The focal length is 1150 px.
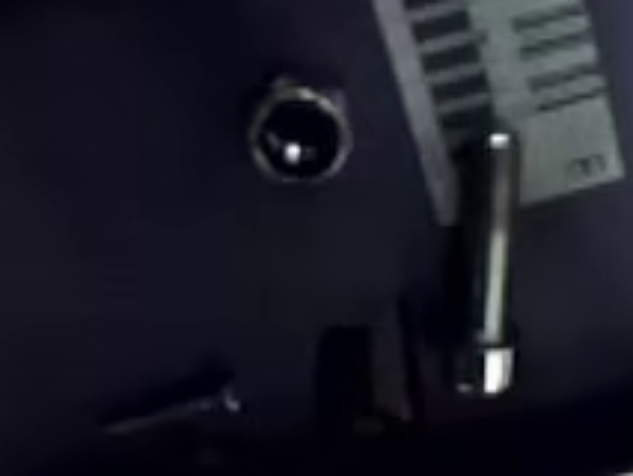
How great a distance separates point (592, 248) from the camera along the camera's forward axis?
21.5cm

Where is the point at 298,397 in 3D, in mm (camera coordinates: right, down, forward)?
(-4, 33, 233)

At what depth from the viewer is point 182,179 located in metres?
0.21

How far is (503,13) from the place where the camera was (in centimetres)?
19.5

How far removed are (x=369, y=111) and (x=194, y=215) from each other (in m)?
0.04

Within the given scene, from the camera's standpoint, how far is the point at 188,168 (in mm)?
210

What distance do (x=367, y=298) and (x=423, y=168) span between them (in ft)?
0.10

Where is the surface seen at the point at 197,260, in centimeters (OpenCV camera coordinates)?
(-2.3, 0.4, 21.9)

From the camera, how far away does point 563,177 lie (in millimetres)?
209

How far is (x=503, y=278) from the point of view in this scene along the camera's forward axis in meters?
0.21

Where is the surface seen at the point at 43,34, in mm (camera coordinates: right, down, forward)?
(-49, -37, 199)

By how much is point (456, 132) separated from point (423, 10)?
2.4cm

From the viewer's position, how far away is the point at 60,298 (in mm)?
223

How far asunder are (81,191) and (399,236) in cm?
6.1

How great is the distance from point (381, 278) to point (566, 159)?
1.65 inches

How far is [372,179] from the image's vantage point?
210 millimetres

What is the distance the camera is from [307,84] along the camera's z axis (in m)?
0.20
